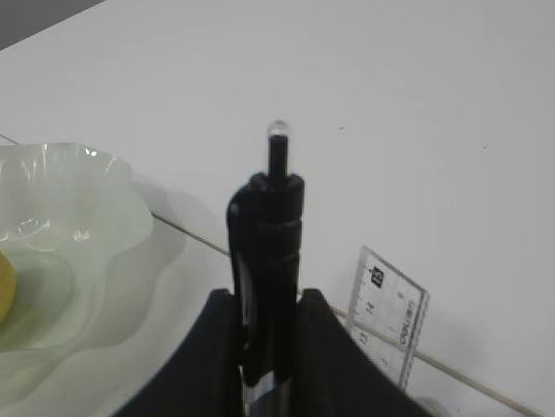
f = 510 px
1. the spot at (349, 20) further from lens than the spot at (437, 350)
yes
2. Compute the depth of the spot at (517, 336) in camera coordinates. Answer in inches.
11 inches
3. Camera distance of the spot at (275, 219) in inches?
4 inches
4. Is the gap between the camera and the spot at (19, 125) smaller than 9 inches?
no
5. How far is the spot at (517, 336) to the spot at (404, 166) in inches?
6 inches
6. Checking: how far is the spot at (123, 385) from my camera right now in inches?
11 inches
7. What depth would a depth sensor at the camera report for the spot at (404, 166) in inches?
16 inches
